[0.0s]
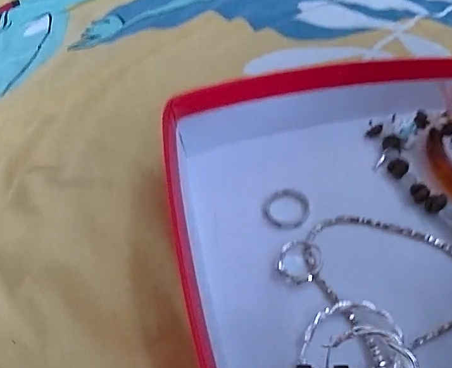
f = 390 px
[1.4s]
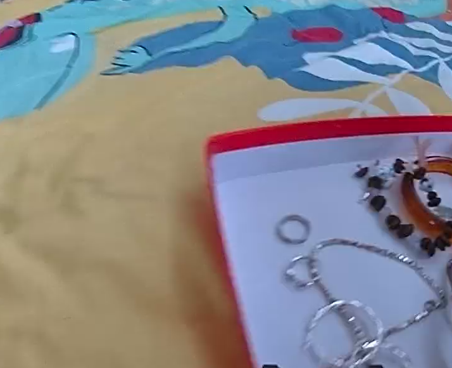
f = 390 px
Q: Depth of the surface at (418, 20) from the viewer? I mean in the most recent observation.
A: Approx. 48.6 cm
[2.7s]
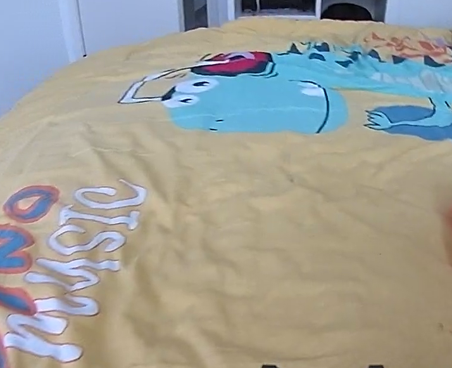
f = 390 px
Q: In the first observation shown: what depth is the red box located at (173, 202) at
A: Approx. 14.5 cm
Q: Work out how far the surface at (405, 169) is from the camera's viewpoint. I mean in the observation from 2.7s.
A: Approx. 49.6 cm
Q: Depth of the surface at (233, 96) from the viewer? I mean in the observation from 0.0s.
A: Approx. 19.3 cm
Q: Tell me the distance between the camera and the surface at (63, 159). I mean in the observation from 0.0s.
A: Approx. 24.0 cm
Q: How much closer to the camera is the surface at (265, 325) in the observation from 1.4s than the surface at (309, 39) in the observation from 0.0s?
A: 7.9 cm
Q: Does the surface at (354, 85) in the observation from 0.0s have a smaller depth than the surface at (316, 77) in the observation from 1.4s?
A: Yes
